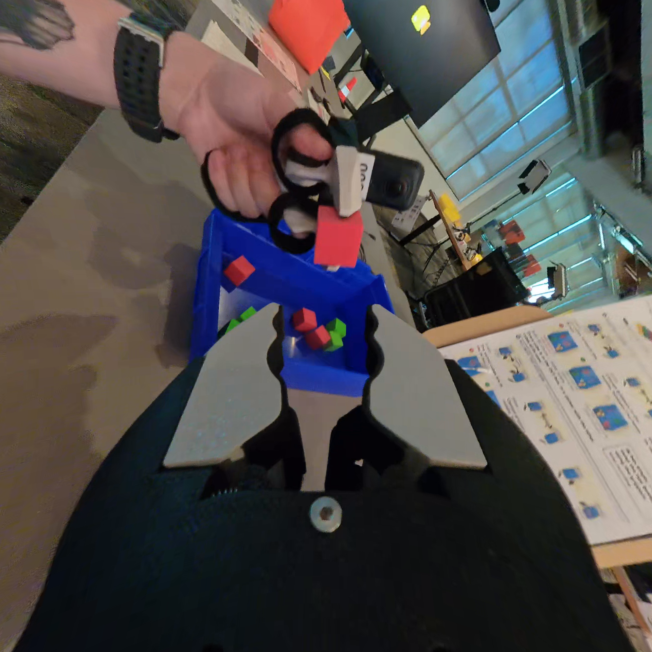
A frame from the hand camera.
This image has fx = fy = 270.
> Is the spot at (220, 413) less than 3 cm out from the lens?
No.
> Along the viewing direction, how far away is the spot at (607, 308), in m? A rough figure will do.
0.44
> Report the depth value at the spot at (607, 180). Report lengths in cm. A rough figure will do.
446
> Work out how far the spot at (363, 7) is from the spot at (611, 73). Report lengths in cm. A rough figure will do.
368
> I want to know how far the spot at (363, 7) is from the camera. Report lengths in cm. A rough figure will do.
247
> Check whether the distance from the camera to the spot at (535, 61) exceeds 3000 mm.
Yes.
